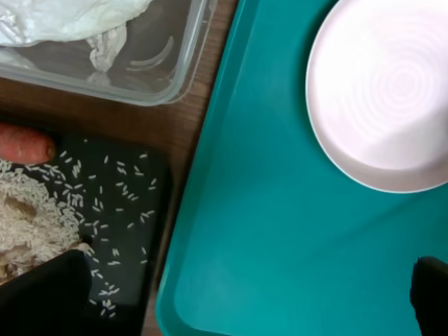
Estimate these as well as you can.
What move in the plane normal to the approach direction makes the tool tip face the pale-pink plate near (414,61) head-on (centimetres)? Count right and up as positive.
[14.0, 1.3]
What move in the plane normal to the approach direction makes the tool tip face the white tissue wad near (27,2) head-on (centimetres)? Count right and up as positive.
[-14.6, 6.2]
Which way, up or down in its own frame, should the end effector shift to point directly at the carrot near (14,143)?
down
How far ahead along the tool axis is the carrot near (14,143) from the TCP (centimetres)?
15.0
